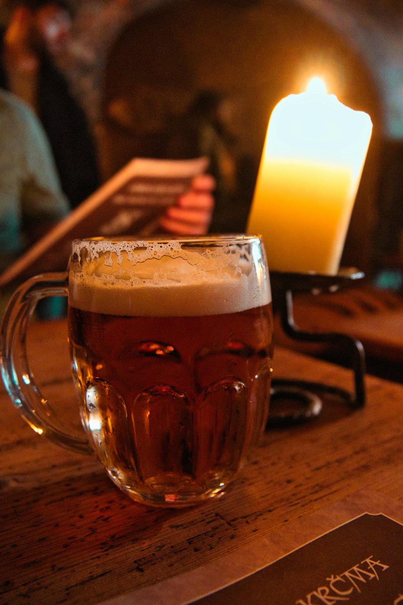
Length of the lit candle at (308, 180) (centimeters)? About 11.7 centimeters, I think.
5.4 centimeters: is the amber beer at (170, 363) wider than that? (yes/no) Yes.
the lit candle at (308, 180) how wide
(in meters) 0.061 meters
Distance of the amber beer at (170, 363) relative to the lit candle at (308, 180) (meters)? ~0.162 meters
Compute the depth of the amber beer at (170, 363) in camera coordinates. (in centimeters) About 33.1 centimeters.
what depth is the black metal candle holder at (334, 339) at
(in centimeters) It's about 47.5 centimeters away.
